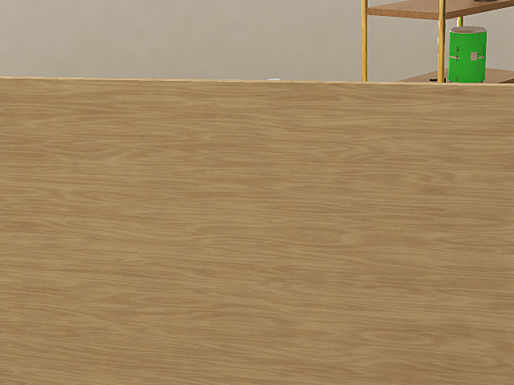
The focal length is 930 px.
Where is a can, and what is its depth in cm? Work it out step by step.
Location: (467, 54)
Edges: (449, 54), (485, 55)
Apparent size = √((485 - 449)² + (55 - 54)²) = 36 px
Physical size ≈ 7.1 cm
Distance from the camera = focal length · physical size / apparent size = 930 · 7.1 / 36 = 183.4 cm
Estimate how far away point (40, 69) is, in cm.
640.5
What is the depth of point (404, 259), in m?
1.591
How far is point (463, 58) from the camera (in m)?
1.872
